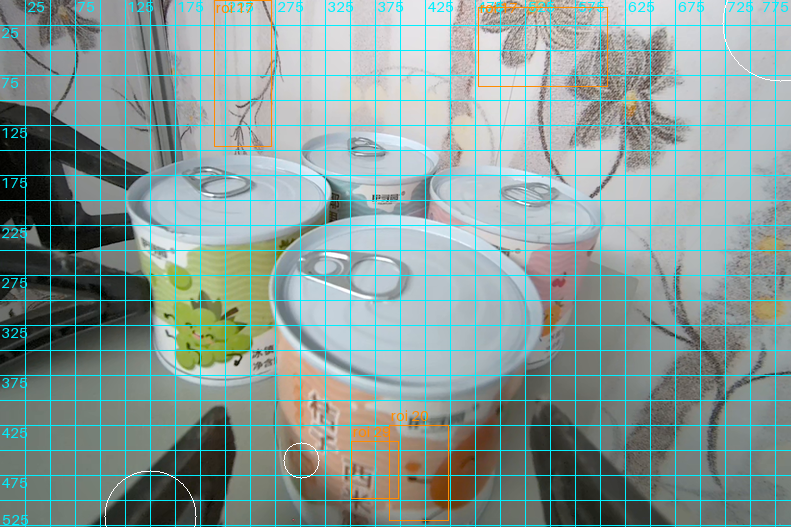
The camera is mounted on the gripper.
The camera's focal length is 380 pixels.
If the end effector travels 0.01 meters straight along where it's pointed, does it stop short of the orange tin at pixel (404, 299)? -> yes
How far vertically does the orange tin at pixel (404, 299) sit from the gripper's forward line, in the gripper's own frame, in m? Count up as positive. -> +0.021
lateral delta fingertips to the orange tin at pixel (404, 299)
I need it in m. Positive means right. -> +0.008
